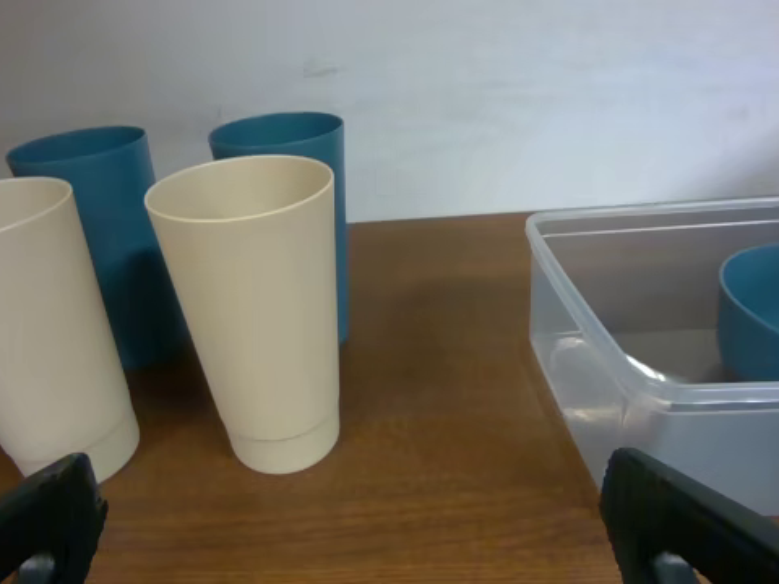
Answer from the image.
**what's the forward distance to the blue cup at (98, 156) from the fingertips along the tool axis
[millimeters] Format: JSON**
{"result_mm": 257}

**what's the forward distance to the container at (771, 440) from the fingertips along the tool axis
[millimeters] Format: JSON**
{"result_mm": 104}

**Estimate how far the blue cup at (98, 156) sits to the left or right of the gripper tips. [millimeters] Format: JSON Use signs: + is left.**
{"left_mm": 160}

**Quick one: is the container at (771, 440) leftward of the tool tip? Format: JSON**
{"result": false}

